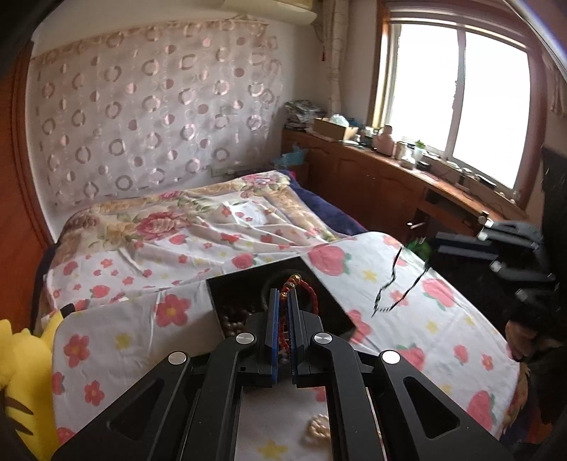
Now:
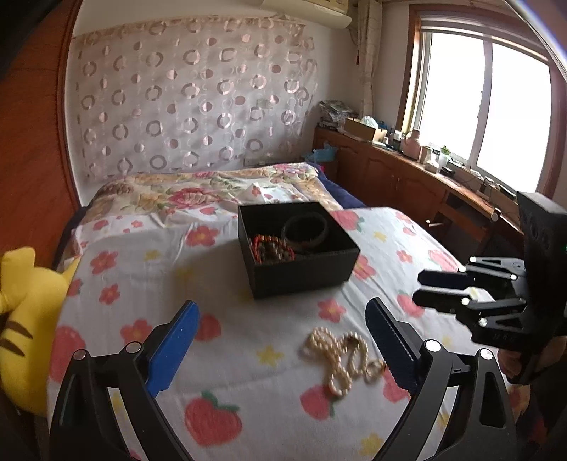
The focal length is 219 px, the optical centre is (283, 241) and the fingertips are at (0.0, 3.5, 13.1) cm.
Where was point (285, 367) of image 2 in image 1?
[291, 459]
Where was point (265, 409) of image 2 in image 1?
out of view
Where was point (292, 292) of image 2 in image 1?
[283, 379]
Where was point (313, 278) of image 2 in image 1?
[303, 359]
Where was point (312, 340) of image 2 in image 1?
[312, 430]
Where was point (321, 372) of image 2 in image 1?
[326, 455]
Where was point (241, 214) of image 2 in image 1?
[209, 286]
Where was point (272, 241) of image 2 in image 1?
[250, 316]
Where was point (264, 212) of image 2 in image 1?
[235, 282]
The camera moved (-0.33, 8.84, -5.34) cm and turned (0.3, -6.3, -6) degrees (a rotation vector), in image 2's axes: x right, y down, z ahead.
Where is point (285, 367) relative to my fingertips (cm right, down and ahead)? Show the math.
Match in image 1: (291, 459)
Lens distortion: too large to triangulate
Estimated depth ≈ 18.1 cm
Right of the camera ≈ 0.2 cm
Down from the camera ≈ 11.9 cm
Offset = (right, down, depth) − fingertips = (0.2, 11.9, 18.1) − (0.0, 3.5, 13.1) = (0.2, 8.4, 5.0) cm
Between the fingers? no
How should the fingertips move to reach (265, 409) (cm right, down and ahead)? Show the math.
Match in image 1: out of view, so can't triangulate
Estimated depth ≈ 14.5 cm
Right of the camera ≈ -1.5 cm
Down from the camera ≈ 14.4 cm
Offset = (right, down, depth) − fingertips = (-1.5, 14.4, 14.5) − (0.0, 3.5, 13.1) = (-1.5, 10.9, 1.4) cm
Between the fingers? no
